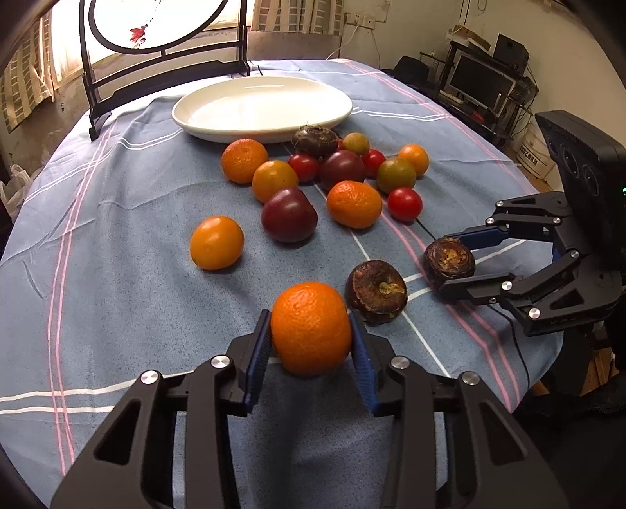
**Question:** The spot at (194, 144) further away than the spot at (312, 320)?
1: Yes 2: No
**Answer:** 1

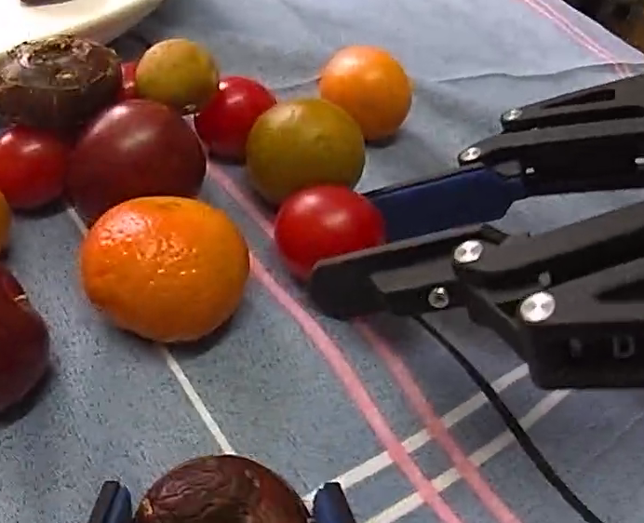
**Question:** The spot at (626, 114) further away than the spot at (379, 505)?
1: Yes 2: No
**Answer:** 1

